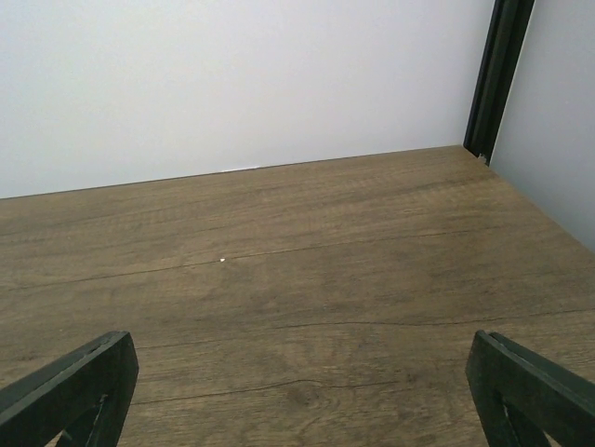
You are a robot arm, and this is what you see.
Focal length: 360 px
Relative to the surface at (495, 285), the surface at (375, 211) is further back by 0.09m.
